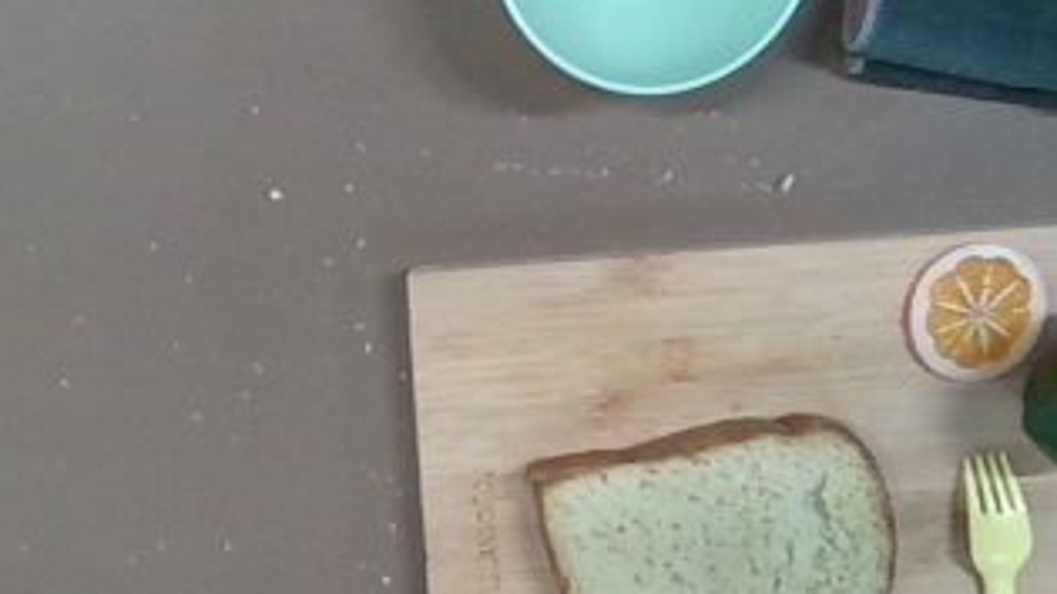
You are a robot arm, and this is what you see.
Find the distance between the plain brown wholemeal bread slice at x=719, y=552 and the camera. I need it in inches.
21.5 inches
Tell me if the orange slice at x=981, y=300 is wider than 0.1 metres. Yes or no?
No
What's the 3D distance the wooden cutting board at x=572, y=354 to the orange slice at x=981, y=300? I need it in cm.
16.9 centimetres
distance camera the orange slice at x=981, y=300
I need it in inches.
21.0 inches
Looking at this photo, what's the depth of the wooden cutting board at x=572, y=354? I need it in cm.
54.5 centimetres
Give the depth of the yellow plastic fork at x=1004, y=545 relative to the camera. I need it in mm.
548 millimetres
